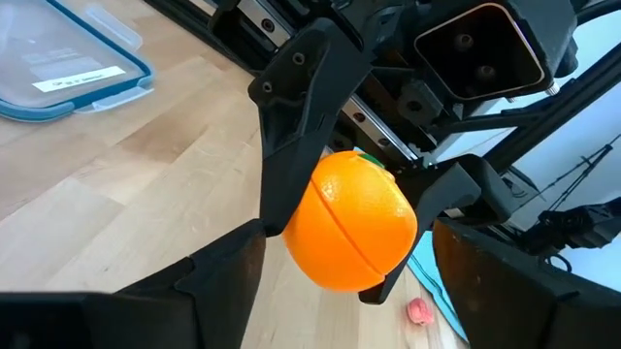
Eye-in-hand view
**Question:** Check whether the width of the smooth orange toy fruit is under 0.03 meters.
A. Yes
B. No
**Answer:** B

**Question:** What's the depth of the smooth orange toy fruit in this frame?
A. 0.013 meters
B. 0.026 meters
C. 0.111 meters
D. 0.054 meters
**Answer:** C

